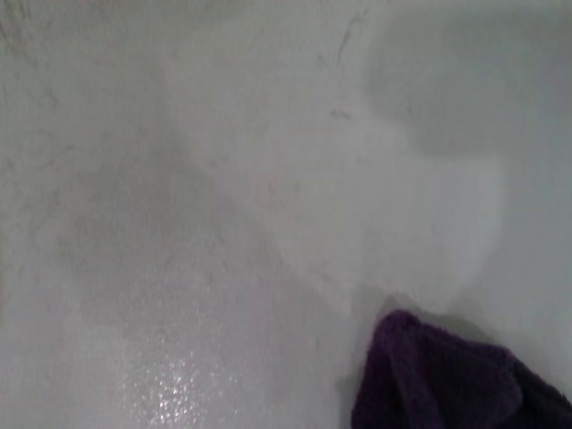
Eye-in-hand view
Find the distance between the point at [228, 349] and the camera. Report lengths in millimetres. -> Close to 198mm.
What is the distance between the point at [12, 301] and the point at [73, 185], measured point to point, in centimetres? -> It's about 4.6cm.
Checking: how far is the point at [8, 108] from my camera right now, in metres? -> 0.195m or so.
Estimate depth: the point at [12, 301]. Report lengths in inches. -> About 7.6in.
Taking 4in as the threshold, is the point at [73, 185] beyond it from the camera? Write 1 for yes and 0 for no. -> 1
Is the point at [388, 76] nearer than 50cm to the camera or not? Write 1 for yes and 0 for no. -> 1
